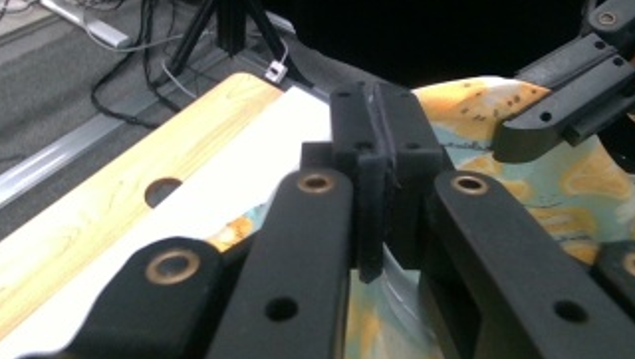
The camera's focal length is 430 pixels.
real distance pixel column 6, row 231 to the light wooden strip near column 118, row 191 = 31.6 inches
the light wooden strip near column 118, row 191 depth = 20.4 inches
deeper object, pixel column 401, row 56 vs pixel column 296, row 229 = pixel column 401, row 56
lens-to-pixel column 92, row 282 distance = 16.6 inches
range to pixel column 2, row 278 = 17.3 inches
